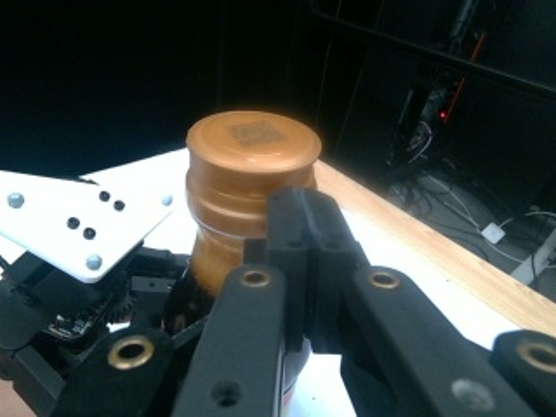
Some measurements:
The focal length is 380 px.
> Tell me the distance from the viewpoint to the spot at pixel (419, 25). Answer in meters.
Approx. 1.304 meters.
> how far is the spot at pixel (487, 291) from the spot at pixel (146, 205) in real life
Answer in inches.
Approx. 16.4 inches.
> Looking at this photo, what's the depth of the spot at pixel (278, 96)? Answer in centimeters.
Approx. 144.2 centimeters.
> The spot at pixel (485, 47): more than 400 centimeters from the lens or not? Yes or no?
No.
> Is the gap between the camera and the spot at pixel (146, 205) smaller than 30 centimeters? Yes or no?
Yes.
